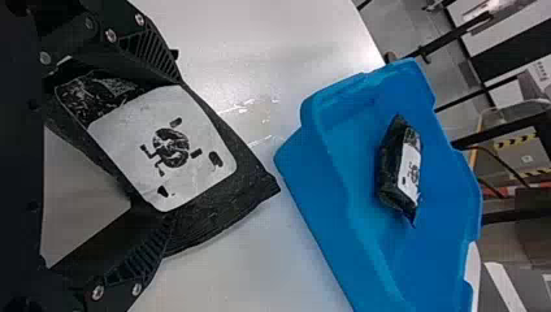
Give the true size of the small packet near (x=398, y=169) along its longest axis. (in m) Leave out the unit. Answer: 0.133
